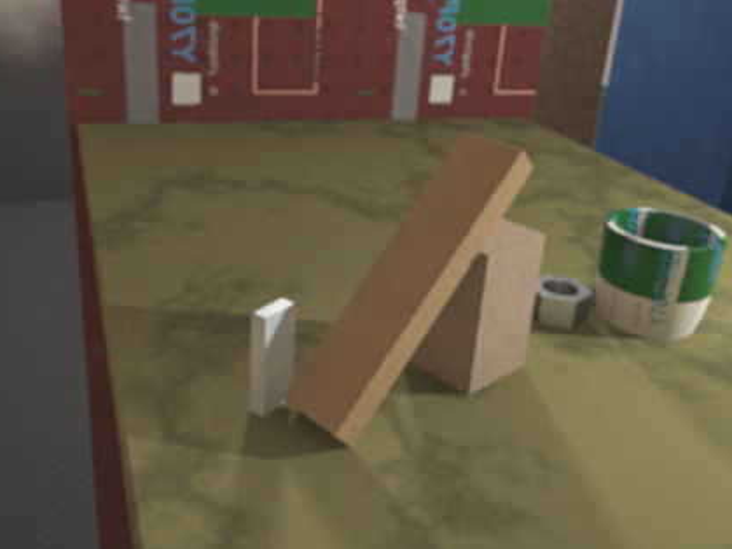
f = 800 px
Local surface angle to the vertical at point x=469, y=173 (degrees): 45 degrees
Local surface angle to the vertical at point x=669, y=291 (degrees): 3 degrees
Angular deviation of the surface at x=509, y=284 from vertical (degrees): 0 degrees
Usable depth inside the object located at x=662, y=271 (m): 0.062 meters
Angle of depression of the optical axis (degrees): 24 degrees
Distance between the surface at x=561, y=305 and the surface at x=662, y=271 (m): 0.067 meters
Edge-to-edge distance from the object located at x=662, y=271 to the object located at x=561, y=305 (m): 0.008 meters
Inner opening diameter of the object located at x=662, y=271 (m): 0.069 meters
